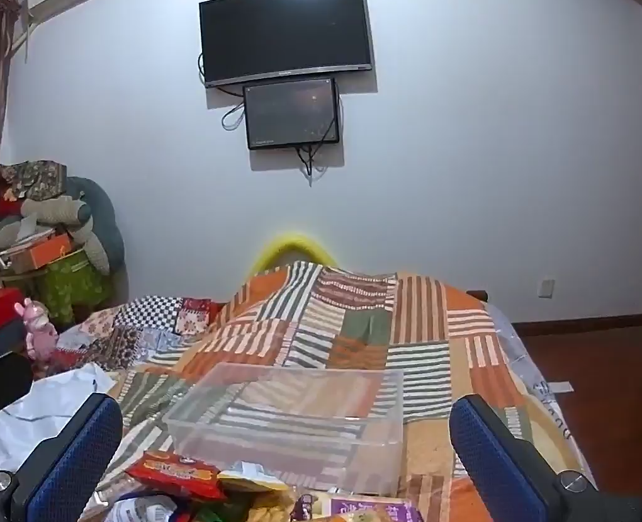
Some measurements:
Q1. Depth estimate for point column 25, row 17, please. Measure in cm. Roughly is fine.
A1. Close to 146 centimetres.

Q2. What's the camera's distance to point column 381, row 399, in cm? Roughly is fine.
A2. It's roughly 47 centimetres from the lens.

Q3. the depth at point column 43, row 18, in cm? Roughly is fine.
A3. It's roughly 149 centimetres from the lens.

